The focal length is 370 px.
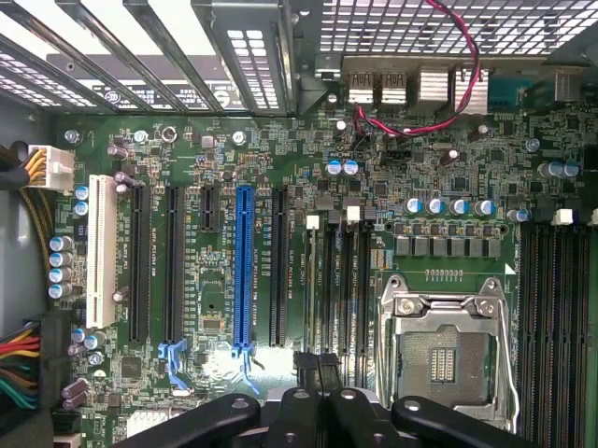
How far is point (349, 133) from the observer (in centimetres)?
21.4

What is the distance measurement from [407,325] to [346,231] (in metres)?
0.063

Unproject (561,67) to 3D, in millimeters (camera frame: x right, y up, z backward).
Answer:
(133, 82, -185)

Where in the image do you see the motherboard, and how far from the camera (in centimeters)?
(438, 168), 21.4 centimeters

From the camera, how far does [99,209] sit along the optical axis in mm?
203

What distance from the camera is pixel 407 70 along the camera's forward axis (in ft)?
0.631

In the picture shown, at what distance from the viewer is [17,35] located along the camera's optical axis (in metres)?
0.130

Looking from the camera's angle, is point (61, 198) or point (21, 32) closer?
point (21, 32)

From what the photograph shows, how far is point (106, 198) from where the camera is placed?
0.204 meters

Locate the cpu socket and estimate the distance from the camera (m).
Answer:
(447,346), 0.210 m

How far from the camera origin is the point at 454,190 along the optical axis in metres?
0.213

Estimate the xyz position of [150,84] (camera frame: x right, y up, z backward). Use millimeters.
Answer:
(-70, 68, -173)

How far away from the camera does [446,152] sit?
0.205 metres

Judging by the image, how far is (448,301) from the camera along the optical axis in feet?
0.682

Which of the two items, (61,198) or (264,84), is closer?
(264,84)

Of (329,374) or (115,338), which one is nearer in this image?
(329,374)

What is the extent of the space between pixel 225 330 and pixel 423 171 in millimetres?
149

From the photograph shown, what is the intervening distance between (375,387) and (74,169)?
219mm

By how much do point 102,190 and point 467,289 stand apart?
0.215 meters
